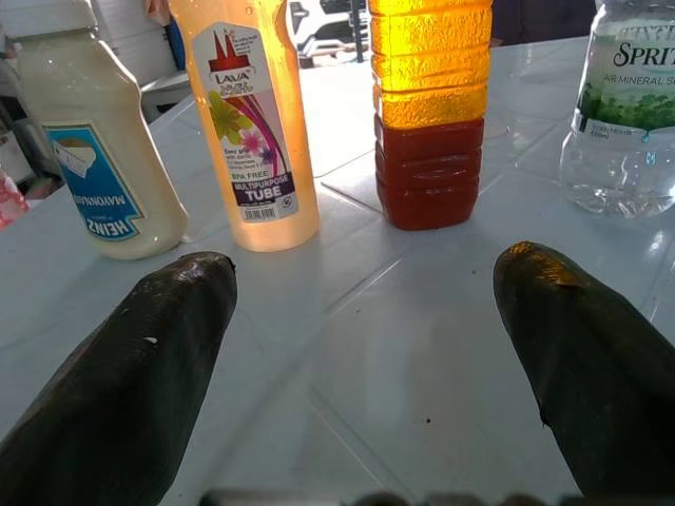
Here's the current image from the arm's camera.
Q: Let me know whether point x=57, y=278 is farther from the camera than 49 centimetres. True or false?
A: False.
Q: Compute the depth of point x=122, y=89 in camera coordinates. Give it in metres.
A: 0.219 metres.
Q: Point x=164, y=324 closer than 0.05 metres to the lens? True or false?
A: False.
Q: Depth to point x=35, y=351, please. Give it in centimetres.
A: 20.1 centimetres.
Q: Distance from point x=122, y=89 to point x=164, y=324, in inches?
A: 7.8 inches.
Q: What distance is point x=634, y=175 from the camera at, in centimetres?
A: 21.6 centimetres.
